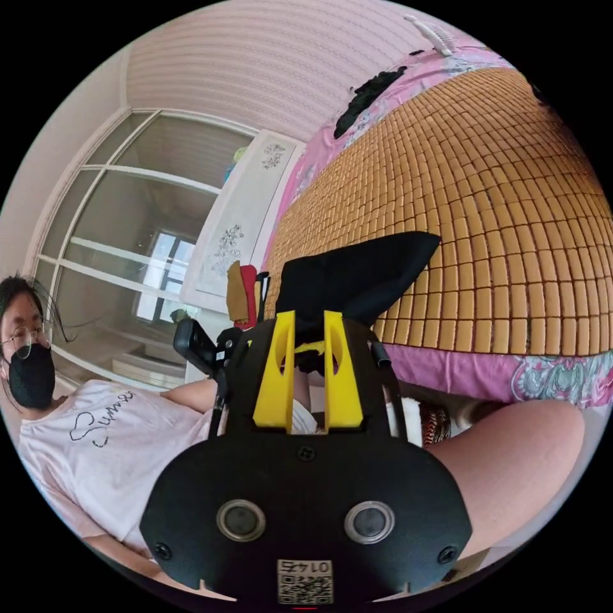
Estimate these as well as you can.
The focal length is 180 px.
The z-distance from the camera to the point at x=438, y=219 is 25.6 centimeters.
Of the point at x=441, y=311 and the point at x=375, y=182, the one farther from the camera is the point at x=375, y=182.
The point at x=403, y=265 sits 28.4 centimeters from the camera.
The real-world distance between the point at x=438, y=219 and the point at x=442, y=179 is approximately 11.4 centimeters.
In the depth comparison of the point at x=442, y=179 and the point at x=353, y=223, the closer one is the point at x=442, y=179.
